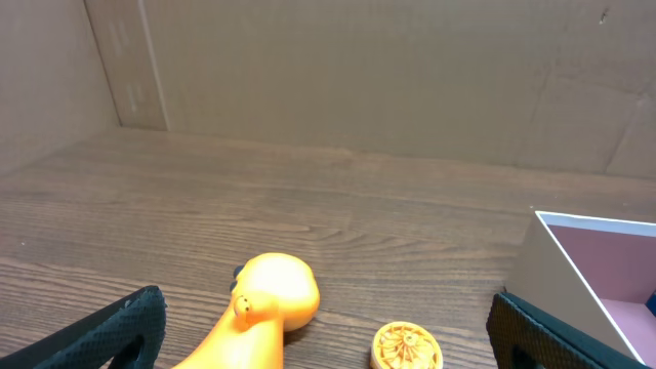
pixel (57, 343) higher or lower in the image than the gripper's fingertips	lower
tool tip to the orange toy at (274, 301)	14.9cm
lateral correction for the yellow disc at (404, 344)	right
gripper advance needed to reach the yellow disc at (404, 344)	10.1cm
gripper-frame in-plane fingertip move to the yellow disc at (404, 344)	right: 5.7cm, then down: 14.5cm
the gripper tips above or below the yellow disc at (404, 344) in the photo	above
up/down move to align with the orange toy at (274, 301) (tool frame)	down: 10.2cm
